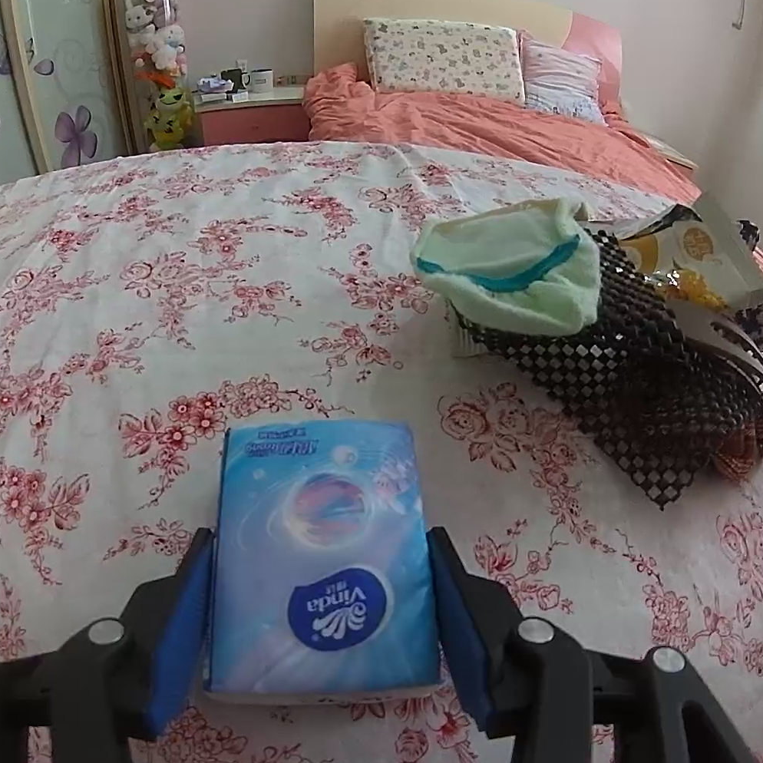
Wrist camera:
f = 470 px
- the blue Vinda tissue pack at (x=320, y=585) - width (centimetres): 4.9
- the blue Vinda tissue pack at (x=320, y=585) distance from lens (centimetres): 10.1
